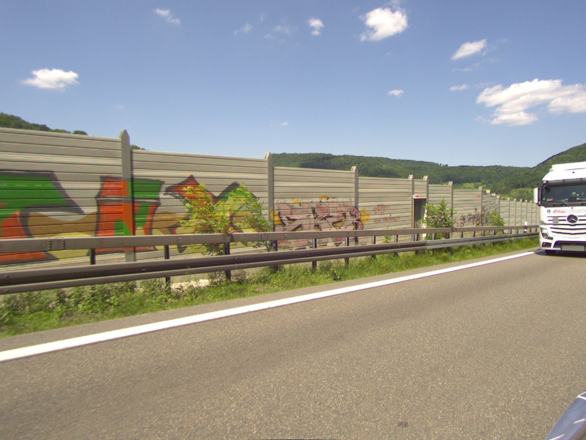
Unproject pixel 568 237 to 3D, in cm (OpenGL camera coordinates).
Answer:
(1129, -67, -1477)

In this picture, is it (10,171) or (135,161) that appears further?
(135,161)

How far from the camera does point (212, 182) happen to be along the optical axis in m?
9.47

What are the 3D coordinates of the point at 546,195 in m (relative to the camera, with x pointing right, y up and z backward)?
(11.57, 1.07, -16.45)

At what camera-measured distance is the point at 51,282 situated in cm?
550

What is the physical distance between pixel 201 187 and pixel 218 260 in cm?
176

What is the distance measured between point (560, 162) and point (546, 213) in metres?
3.64

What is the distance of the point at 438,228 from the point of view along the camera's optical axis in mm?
13778

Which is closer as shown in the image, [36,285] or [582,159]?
[36,285]

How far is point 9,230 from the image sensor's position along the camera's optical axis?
681cm

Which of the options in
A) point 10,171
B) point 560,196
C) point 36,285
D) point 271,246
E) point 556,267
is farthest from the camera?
point 560,196

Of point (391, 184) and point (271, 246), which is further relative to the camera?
point (391, 184)

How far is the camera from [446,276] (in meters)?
9.34

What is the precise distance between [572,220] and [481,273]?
7.96 meters

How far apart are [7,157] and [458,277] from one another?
399 inches

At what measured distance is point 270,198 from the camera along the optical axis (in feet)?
35.2

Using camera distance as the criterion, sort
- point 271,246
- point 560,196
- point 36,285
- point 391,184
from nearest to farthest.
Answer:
point 36,285 → point 271,246 → point 391,184 → point 560,196

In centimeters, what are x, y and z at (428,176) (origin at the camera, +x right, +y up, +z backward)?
(630, 197, -1686)

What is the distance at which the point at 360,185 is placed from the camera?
1354 centimetres

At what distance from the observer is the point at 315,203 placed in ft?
39.2

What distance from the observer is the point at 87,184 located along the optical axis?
7586 mm

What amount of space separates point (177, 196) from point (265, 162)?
2831 mm

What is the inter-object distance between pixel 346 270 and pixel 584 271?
274 inches
